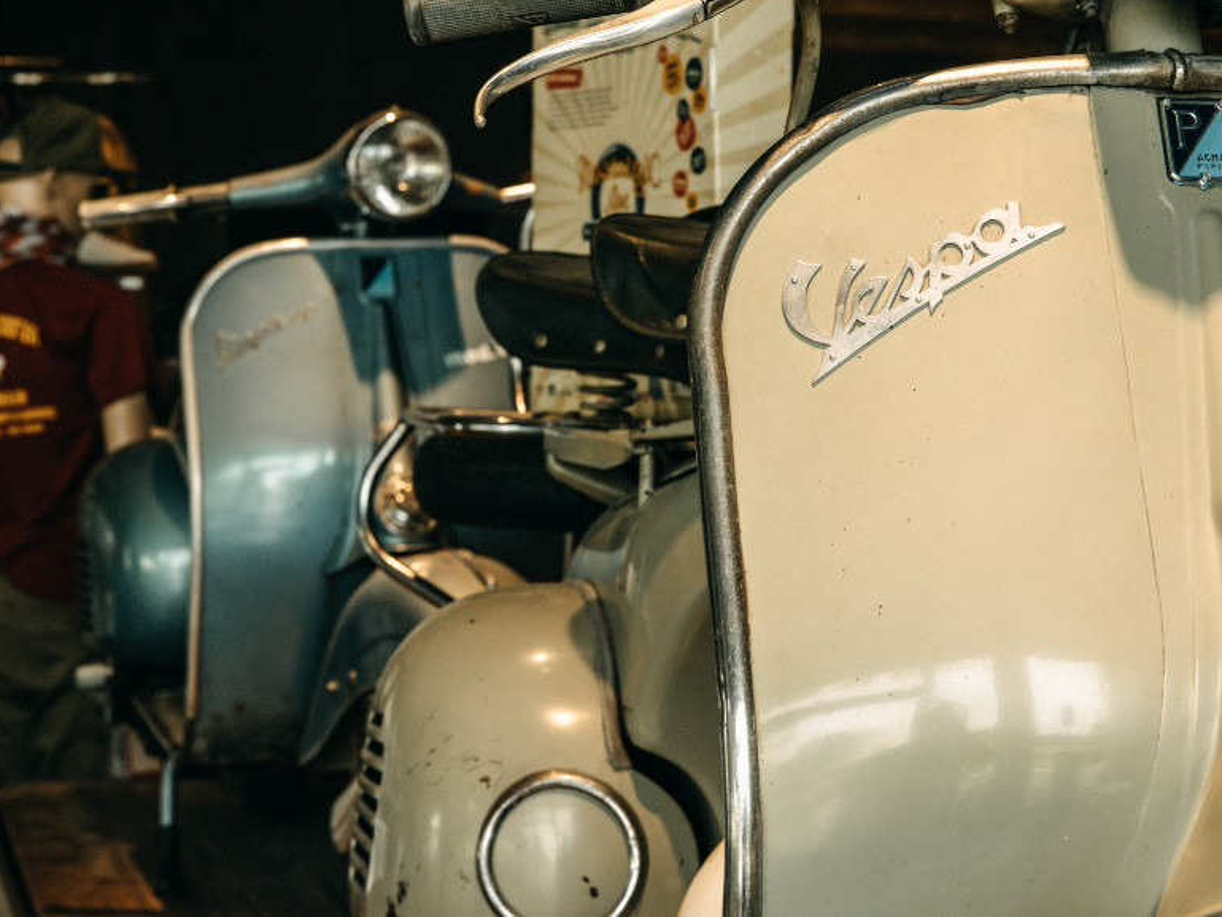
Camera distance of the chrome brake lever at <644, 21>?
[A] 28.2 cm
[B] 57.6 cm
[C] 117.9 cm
[C] 117.9 cm
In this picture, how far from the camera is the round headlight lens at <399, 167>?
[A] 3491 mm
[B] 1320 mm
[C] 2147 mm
[C] 2147 mm
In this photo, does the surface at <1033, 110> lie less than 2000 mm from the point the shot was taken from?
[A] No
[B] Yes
[B] Yes
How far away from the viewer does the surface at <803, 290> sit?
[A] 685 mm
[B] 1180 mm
[B] 1180 mm
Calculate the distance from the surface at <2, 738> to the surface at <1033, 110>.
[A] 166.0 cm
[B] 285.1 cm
[A] 166.0 cm
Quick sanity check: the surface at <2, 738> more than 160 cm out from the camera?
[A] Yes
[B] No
[A] Yes
